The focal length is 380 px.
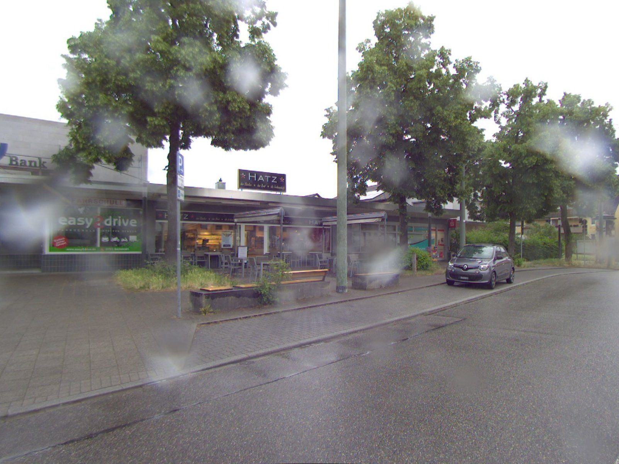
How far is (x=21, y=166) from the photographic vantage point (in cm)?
1539

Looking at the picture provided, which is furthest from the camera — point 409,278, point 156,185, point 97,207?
point 97,207

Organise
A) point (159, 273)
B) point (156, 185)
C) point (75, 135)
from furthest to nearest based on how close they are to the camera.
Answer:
point (156, 185) > point (159, 273) > point (75, 135)

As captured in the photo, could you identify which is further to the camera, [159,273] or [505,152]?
[505,152]

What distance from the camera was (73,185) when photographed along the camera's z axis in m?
16.3

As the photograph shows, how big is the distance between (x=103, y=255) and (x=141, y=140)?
342 inches

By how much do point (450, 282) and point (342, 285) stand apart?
4.69 meters

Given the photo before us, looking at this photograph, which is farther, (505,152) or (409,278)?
(505,152)

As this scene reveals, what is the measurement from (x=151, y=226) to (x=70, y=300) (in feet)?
32.9

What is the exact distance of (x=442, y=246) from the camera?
29.8 m

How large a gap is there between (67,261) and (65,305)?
32.9 feet

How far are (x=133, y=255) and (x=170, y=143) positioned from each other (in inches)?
274

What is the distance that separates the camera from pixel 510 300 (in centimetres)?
1024

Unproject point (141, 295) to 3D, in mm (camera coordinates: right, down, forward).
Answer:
(-4364, 1593, 10027)

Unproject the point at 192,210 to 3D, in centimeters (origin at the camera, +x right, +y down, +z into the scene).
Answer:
(-606, -108, 1984)

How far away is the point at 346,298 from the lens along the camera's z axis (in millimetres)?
10135

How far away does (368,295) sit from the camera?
10.8 meters

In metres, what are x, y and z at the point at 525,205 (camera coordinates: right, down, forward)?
(13.13, -1.55, 22.89)

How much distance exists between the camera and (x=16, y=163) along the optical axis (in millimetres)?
15824

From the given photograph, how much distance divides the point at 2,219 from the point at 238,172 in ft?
34.8

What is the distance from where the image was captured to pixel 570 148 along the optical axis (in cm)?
2214

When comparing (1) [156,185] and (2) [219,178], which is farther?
(2) [219,178]

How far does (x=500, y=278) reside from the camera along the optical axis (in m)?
15.2
